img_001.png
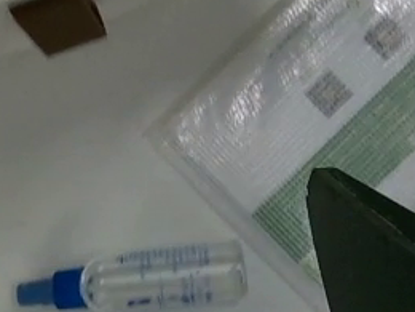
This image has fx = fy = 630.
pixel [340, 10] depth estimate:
357 millimetres
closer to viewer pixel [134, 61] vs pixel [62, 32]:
Pixel [62, 32]
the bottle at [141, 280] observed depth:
352 millimetres
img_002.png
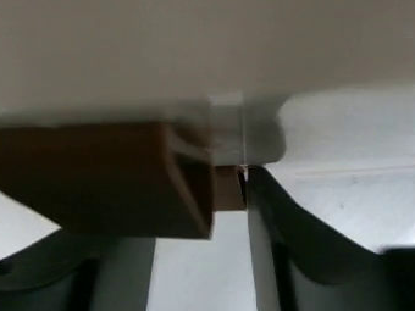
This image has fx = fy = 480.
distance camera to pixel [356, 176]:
235 millimetres
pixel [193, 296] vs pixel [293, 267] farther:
Pixel [193, 296]
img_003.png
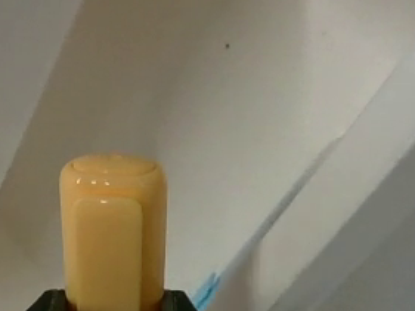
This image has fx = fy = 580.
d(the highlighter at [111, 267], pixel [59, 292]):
19 millimetres
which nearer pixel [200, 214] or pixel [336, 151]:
Pixel [336, 151]
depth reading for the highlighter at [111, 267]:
124 millimetres
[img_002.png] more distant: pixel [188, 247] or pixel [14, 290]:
Pixel [188, 247]
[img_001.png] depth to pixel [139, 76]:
358 millimetres
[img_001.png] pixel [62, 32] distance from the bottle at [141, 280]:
203 millimetres
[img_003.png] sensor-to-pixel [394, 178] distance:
137 millimetres
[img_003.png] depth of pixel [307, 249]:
143 millimetres
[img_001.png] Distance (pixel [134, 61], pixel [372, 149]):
143 millimetres
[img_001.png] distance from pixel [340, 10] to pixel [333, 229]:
247 millimetres
